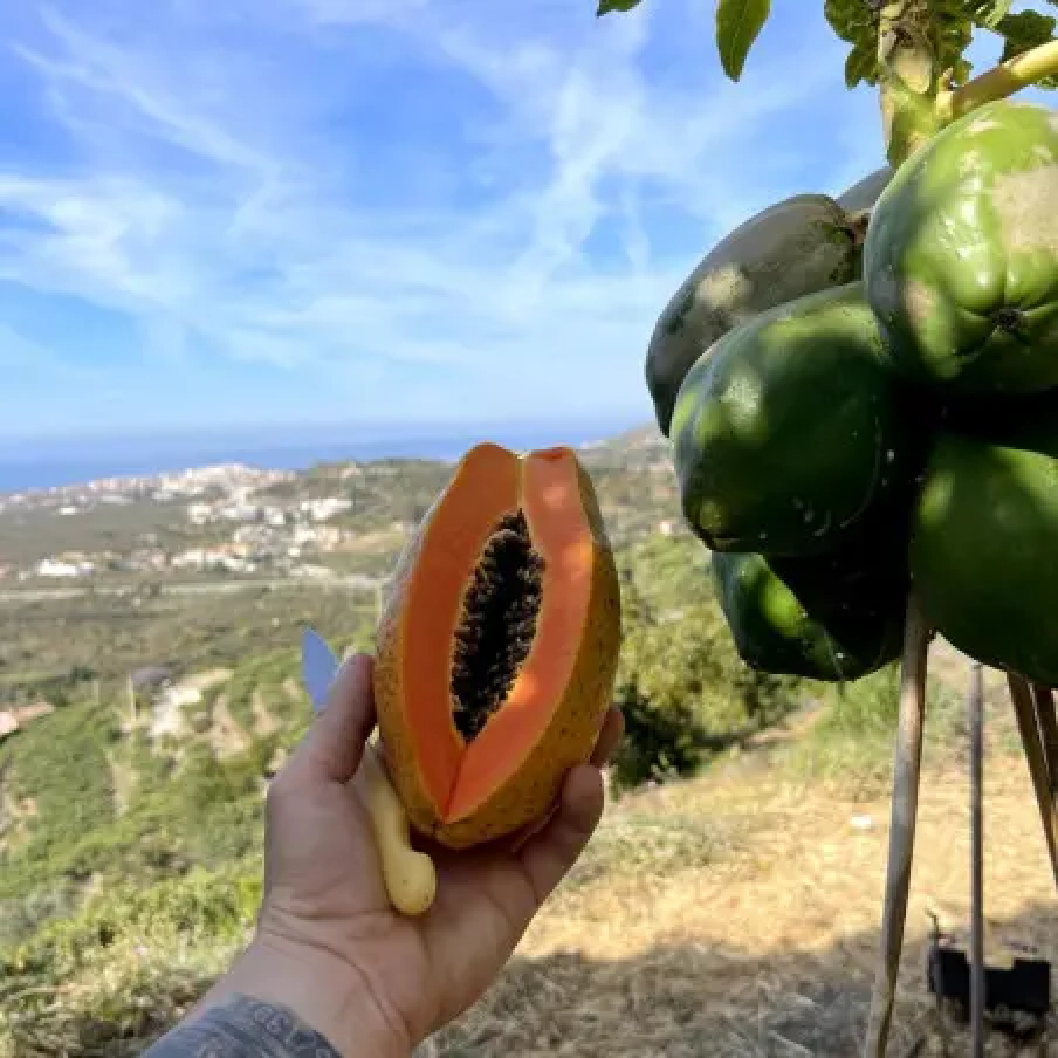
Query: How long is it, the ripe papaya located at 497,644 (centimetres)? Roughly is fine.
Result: 19
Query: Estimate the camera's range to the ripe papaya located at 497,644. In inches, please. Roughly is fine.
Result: 36
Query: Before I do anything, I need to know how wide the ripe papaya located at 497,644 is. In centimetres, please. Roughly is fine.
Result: 11
